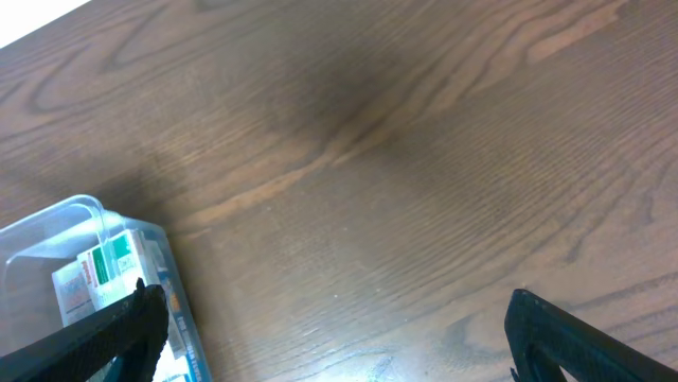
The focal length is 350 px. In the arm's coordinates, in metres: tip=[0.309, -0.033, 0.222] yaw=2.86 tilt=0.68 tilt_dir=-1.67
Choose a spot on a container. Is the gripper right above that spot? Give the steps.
Container: pixel (43, 242)
Going straight down, the gripper lands at: (373, 286)
Gap right in the picture ≈ -0.295 m
Gap up in the picture ≈ 0.037 m
Picture right, in the arm's axes = (cos(yaw), sin(yaw)) = (cos(2.86), sin(2.86)) = (-0.961, 0.278)
Picture up, in the arm's axes = (-sin(yaw), cos(yaw)) = (-0.278, -0.961)
Move = gap right × picture right + gap up × picture up = -0.295 × (-0.961, 0.278) + 0.037 × (-0.278, -0.961) = (0.273, -0.118) m
New position = tip + move = (0.309, -0.033) + (0.273, -0.118) = (0.582, -0.151) m
Distance to move = √(0.273² + (-0.118)²) = 0.297 m
Lined up (within 0.02 m)? 0.297 ≥ 0.02, so no
